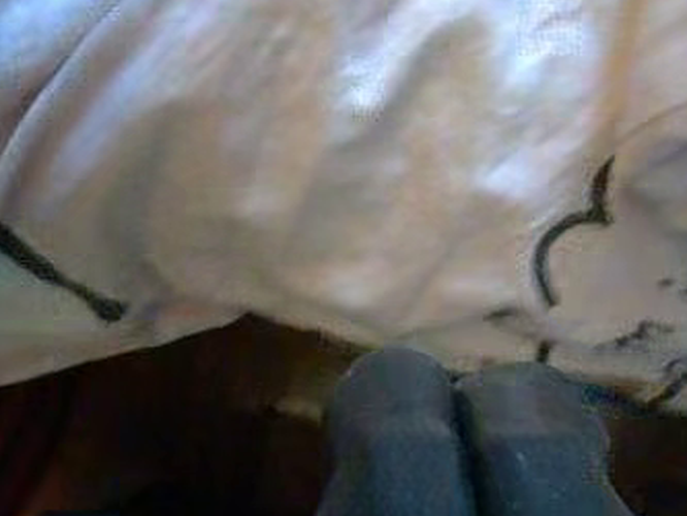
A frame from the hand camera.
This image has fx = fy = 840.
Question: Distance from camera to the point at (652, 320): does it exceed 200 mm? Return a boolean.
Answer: true

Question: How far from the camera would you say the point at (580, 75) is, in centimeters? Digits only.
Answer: 21.1

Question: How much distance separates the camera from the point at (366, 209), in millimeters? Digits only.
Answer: 235

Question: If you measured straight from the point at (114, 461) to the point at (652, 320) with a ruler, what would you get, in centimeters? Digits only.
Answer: 57.0

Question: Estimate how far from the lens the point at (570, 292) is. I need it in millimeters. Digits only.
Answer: 238

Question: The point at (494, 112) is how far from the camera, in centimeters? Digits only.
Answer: 21.9

